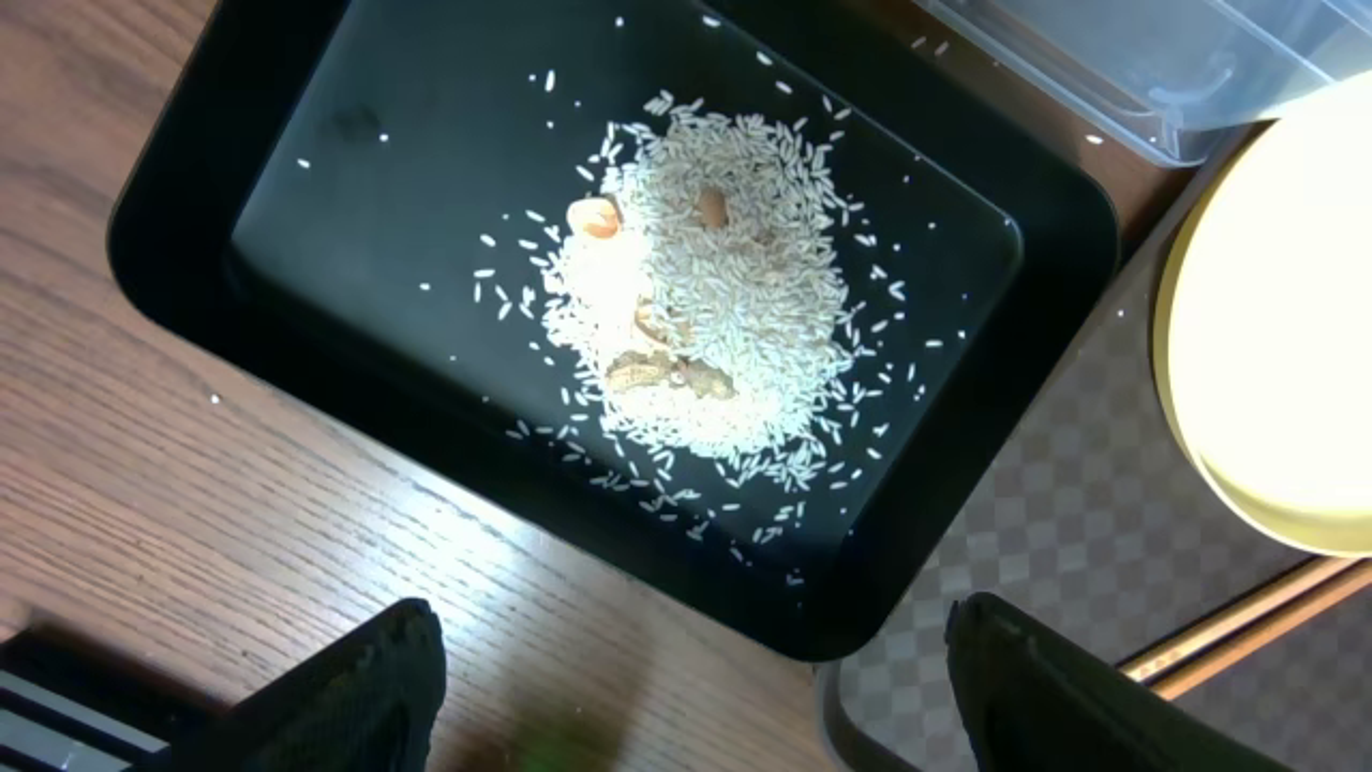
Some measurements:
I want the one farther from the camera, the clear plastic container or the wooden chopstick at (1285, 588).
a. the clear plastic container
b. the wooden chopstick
b
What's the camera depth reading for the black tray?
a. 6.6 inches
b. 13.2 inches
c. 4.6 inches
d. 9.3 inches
d
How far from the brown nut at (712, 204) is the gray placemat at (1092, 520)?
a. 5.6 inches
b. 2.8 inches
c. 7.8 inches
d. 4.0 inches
c
